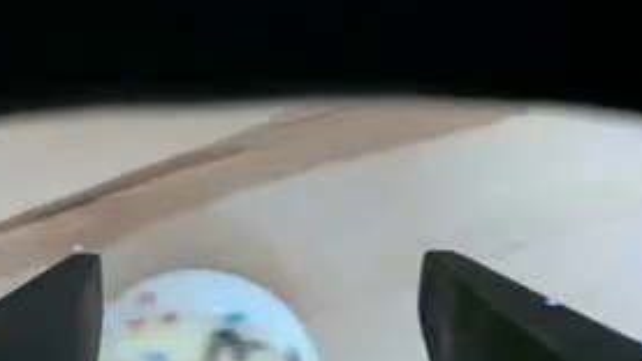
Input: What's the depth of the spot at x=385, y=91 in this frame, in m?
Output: 0.149 m
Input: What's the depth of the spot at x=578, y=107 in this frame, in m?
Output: 0.153 m
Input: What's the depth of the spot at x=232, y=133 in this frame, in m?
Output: 0.150 m
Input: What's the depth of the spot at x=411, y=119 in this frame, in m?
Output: 0.151 m
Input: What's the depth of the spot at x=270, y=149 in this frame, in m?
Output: 0.152 m
